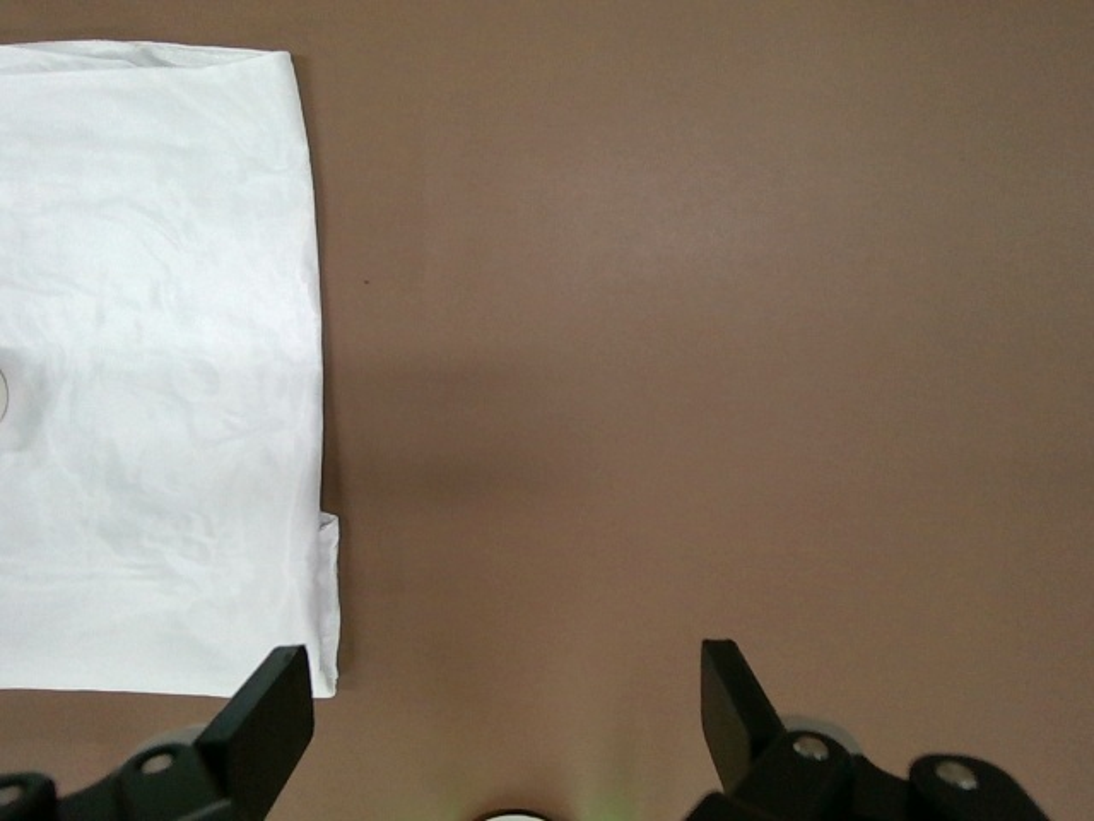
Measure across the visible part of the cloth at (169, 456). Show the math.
True span ~ 59.1 cm
Endpoints: (169, 45), (169, 691)
Apparent span = 691 - 45 = 646 px
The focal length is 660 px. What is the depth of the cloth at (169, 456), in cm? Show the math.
Distance from the camera = focal length * true span / apparent span = 660 * 59.1 / 646 = 60.4 cm
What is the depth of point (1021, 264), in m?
0.58
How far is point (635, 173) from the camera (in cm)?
57.2
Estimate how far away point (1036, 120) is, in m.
0.56
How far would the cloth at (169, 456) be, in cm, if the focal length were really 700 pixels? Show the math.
Distance from the camera = focal length * true span / apparent span = 700 * 59.1 / 646 = 64.0 cm
